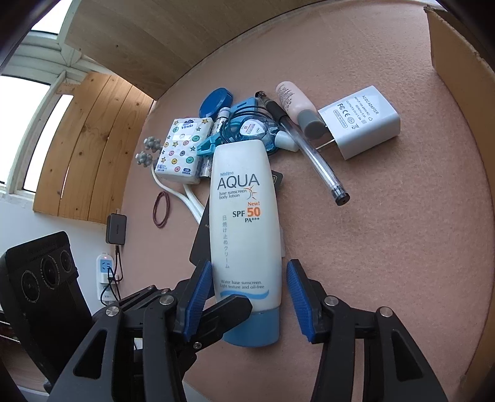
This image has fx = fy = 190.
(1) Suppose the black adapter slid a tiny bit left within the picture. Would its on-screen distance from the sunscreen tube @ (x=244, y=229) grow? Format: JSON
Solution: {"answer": "yes"}
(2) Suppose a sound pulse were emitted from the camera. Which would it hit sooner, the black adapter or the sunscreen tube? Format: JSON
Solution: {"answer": "the sunscreen tube"}
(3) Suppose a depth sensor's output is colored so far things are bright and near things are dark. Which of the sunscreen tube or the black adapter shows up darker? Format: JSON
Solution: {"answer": "the sunscreen tube"}
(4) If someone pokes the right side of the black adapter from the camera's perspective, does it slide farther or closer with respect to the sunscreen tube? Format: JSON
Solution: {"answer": "farther"}
